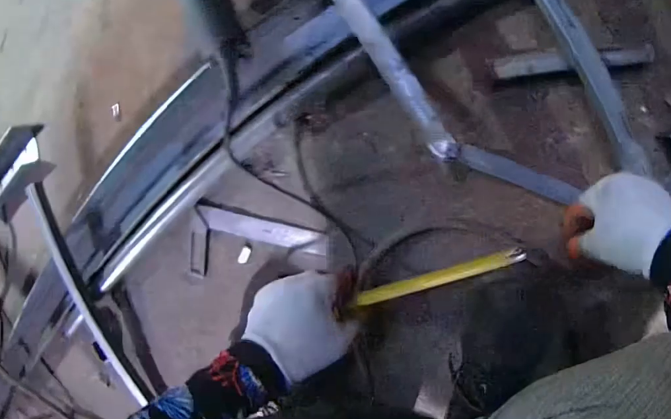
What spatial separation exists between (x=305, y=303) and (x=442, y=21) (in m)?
0.357

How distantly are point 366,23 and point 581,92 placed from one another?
0.276 m

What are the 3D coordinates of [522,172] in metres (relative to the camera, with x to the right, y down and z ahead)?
(0.223, -0.048, 0.453)

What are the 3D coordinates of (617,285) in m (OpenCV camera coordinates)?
(0.386, 0.103, 0.455)

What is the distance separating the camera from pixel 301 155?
51.4 centimetres

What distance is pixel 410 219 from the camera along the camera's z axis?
49.7cm

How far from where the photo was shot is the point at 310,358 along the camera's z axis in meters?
0.385

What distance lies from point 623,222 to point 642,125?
0.766 ft

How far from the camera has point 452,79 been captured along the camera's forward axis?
0.457 meters

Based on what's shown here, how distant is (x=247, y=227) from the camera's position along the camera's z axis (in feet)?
1.814

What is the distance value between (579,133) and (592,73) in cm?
10.3

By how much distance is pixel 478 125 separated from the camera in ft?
1.497

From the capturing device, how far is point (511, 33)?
427 millimetres

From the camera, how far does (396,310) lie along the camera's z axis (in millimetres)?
530

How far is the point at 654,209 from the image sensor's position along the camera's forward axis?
25.6 cm

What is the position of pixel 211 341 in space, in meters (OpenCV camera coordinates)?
(-0.210, 0.204, 0.612)
